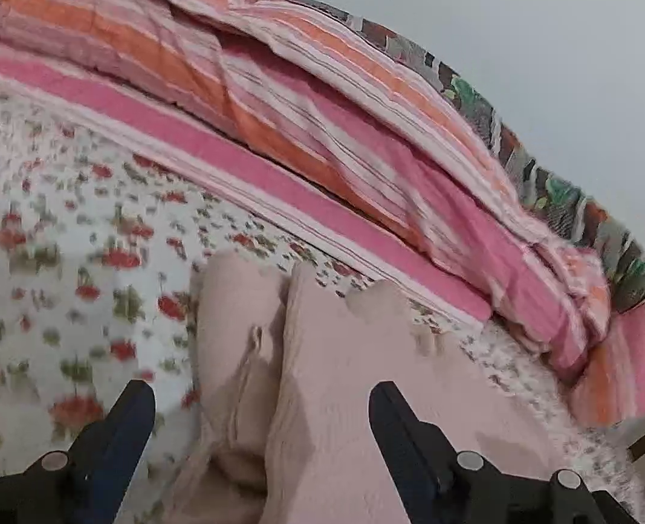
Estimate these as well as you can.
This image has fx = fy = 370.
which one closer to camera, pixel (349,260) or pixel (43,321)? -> When pixel (349,260) and pixel (43,321) are compared by distance to the camera, the closer is pixel (43,321).
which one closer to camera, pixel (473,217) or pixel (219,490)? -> When pixel (473,217) and pixel (219,490) are compared by distance to the camera, the closer is pixel (219,490).
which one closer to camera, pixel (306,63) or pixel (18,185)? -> When pixel (306,63) and pixel (18,185) are compared by distance to the camera, the closer is pixel (18,185).
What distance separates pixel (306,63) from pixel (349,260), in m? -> Pixel (349,260) lies at a distance from pixel (306,63) of about 0.228 metres.
